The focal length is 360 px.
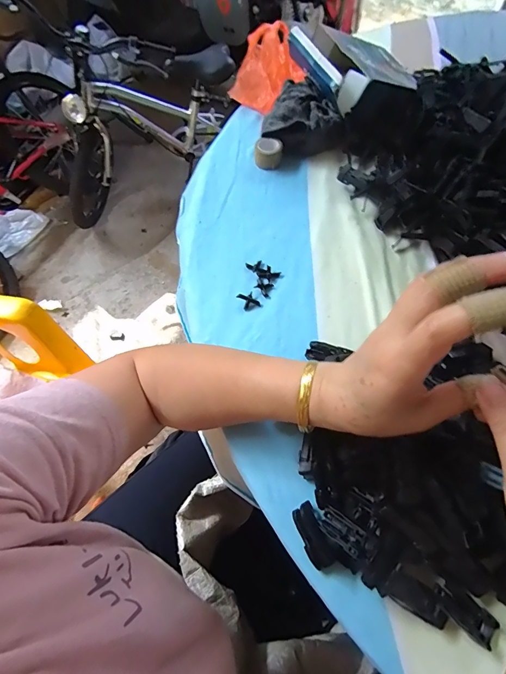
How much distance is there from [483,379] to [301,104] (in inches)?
18.17

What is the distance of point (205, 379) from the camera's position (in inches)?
12.12

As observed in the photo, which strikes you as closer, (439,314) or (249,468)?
(439,314)

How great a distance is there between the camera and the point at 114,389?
0.311 m

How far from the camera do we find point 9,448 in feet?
0.682

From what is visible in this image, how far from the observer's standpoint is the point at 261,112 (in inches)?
22.36

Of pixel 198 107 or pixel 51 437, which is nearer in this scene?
pixel 51 437

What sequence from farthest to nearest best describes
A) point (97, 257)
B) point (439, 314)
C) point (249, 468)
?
1. point (97, 257)
2. point (249, 468)
3. point (439, 314)

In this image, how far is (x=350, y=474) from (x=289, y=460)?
60 mm

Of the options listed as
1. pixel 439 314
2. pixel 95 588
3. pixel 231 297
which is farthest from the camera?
pixel 231 297

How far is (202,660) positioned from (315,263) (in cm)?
37.7

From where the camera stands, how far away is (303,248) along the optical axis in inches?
17.27

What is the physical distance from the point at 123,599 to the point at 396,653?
203 mm

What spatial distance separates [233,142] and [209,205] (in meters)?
0.139

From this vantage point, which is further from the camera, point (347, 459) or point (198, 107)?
point (198, 107)

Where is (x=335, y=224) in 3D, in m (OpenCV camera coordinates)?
(0.105, -0.142, 0.454)

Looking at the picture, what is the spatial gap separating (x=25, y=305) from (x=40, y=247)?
115.6 centimetres

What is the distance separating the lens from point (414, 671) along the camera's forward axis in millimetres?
263

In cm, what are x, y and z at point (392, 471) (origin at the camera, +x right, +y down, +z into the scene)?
(10.1, 9.8, 26.1)

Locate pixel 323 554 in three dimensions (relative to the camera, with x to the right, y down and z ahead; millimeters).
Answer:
(55, 170, 282)

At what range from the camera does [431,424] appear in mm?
223

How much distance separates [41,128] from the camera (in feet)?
5.408

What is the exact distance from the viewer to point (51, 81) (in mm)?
1805
